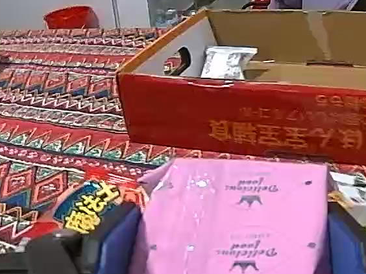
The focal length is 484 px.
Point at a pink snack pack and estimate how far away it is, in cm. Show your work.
Position in the image: (236, 240)
Edge pixels: (135, 248), (328, 255)
Span in pixels = √((328 − 135)² + (255 − 248)²) = 193 px
Actual span ≈ 4.9 cm
Depth = focal length × actual span ÷ span in pixels = 484 × 4.9 ÷ 193 = 12.3 cm
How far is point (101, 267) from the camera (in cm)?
9.4
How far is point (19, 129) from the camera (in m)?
0.487
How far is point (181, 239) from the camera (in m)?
0.119
